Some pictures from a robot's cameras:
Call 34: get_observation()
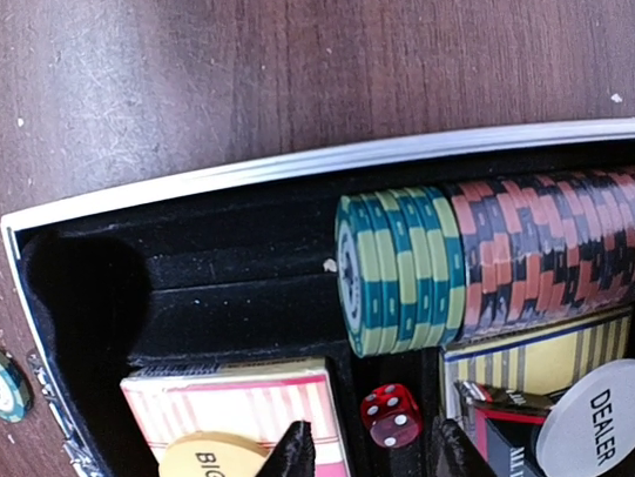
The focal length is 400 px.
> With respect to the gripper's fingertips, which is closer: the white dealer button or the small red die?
the small red die
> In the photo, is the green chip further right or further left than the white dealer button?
left
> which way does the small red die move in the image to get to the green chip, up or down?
up
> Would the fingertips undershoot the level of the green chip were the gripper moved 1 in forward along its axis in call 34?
nope
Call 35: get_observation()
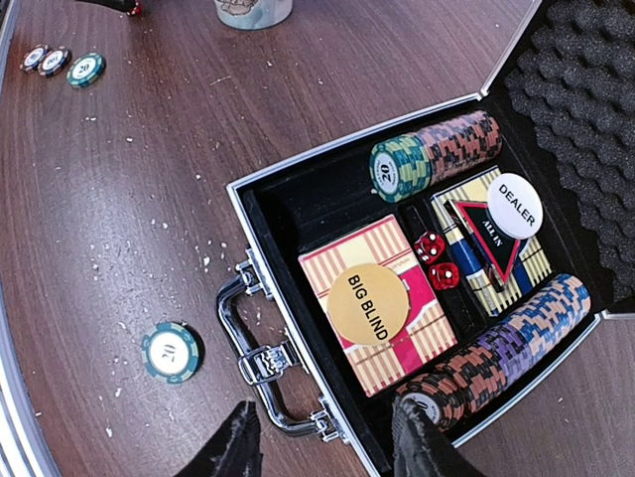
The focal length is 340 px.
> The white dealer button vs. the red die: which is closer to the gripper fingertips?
the red die
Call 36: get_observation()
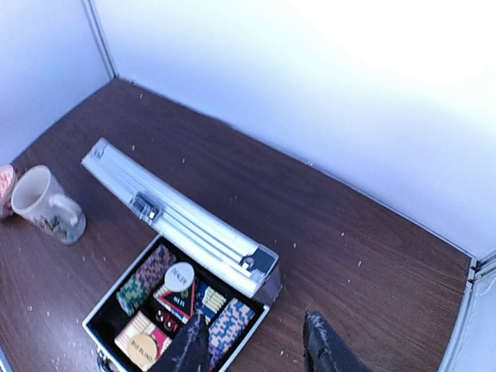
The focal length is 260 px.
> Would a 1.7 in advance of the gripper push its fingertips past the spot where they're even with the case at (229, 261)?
nope
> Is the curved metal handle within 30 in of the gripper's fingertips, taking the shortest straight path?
yep
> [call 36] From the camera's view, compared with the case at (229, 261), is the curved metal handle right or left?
left
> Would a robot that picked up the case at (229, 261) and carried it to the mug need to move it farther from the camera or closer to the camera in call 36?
farther
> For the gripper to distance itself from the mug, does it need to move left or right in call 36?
right
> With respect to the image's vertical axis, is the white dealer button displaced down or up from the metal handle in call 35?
up
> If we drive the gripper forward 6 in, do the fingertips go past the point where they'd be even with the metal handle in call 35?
yep
